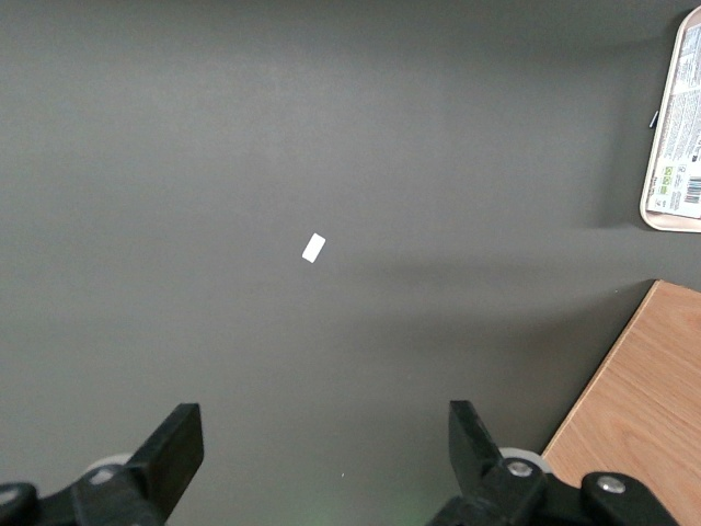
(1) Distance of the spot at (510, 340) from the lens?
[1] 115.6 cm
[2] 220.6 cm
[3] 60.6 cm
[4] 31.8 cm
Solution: 3
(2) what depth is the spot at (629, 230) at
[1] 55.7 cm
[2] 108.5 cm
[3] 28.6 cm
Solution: 1
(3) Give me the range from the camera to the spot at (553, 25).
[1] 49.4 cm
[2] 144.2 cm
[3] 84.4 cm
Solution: 1
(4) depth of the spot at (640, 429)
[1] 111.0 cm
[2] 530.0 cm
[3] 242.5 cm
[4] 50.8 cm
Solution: 4
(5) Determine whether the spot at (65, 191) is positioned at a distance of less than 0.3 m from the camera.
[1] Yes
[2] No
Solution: 2
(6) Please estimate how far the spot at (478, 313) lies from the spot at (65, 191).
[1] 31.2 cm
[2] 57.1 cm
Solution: 2
